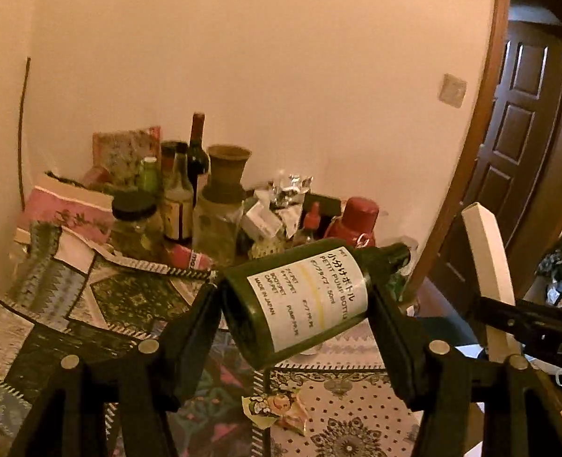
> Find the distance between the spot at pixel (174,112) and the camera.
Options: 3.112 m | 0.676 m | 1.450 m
0.676 m
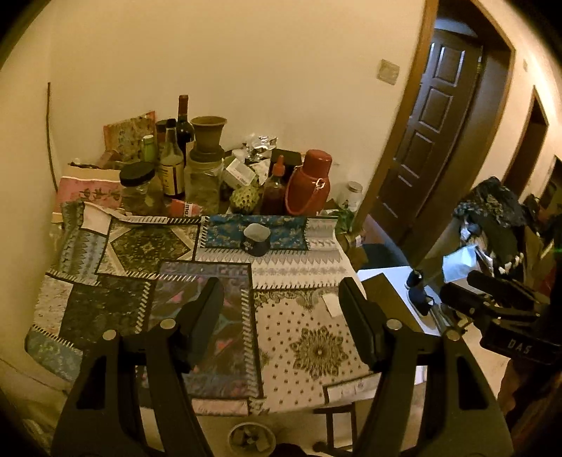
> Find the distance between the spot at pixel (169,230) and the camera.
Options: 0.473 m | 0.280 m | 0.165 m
0.473 m
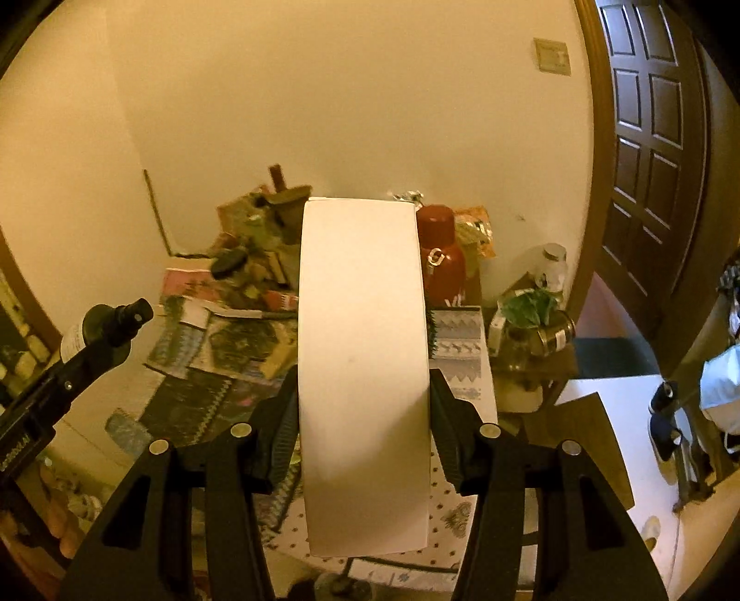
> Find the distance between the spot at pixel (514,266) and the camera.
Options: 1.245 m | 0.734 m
0.734 m
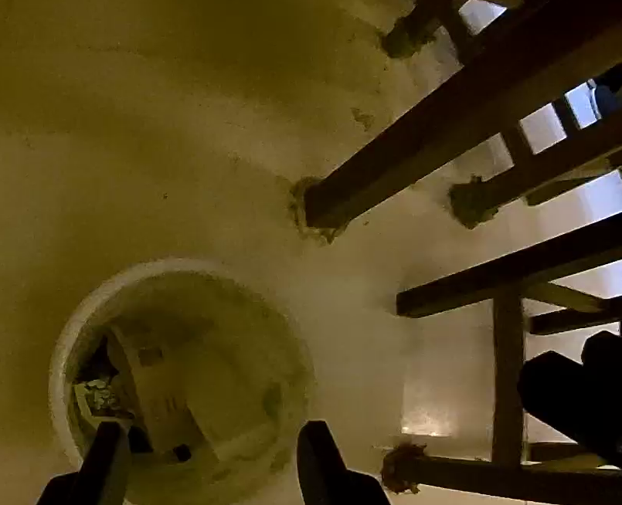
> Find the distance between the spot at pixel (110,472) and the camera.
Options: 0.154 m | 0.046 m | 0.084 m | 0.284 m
0.084 m
